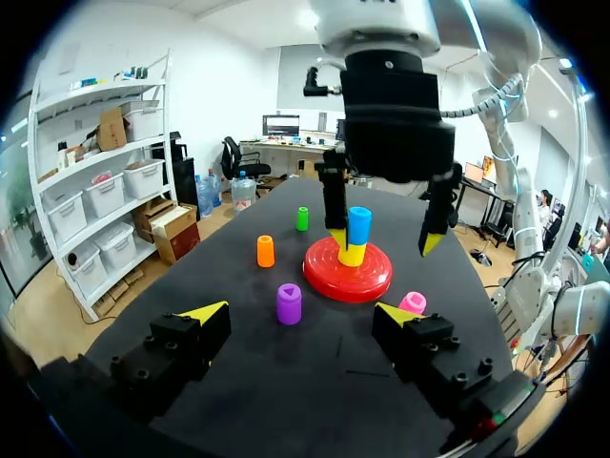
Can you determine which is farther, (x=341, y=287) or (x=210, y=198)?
(x=210, y=198)

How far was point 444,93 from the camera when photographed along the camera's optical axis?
2.034m

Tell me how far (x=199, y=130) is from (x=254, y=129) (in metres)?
1.261

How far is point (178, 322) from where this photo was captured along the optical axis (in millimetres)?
65

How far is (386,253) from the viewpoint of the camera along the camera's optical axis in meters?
0.446

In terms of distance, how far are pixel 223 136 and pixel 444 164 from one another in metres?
3.023

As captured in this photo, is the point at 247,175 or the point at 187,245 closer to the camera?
the point at 187,245

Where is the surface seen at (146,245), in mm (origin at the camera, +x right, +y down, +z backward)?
(-1368, 107, -1273)

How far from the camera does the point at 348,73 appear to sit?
99 millimetres

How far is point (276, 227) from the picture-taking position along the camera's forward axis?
20.64 inches

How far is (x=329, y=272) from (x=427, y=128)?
0.287 metres

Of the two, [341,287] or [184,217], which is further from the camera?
[184,217]

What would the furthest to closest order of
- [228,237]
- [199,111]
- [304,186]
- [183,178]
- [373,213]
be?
[199,111] > [183,178] > [304,186] > [373,213] > [228,237]

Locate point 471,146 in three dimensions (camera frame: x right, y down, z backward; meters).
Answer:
(2.584, -1.379, -2.199)

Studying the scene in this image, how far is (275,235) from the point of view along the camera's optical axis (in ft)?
1.607

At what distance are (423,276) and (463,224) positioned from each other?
10.508 feet

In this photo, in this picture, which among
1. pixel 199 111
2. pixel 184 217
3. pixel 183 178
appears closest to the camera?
pixel 184 217

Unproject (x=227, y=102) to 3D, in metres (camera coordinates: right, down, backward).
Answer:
(-1.171, -1.859, -2.252)

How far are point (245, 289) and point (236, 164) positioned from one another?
2407 mm

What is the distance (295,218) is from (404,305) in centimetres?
39.9

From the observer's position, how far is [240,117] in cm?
264.6

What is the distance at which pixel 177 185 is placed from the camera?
5.436 feet

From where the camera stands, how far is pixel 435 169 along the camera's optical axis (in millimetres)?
92
